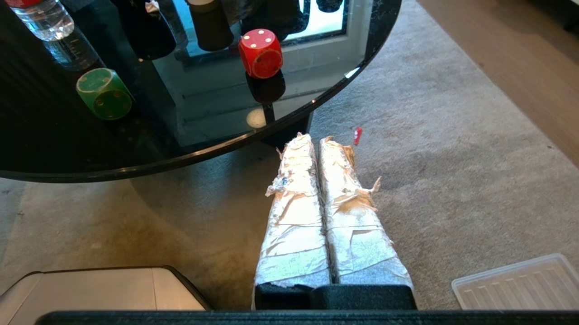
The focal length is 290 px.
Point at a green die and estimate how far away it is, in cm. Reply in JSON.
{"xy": [101, 89], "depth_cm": 34.3}
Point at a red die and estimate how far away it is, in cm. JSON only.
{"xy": [260, 48], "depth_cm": 36.0}
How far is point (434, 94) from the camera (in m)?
0.949
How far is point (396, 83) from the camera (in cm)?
98.5
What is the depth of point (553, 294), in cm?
61.7
